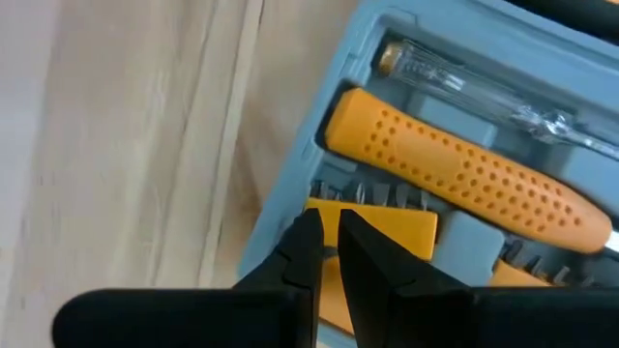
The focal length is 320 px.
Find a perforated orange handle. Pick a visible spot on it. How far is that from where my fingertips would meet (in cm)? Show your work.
Where the fingertips would meet: at (340, 227), depth ≈ 10.9 cm
Perforated orange handle: at (374, 134), depth ≈ 10.9 cm
Ahead = object depth - fingertip depth = 10.9 - 10.9 = 0.0 cm
Right of the fingertips ≈ 1.2 cm
Down from the fingertips ≈ -3.2 cm
Total distance = sqrt(ahead^2 + right^2 + down^2) = sqrt(0.0^2 + 1.2^2 + (-3.2)^2) = 3.4 cm
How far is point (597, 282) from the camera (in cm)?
11.5
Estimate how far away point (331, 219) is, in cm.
11.2
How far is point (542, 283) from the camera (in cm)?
11.2
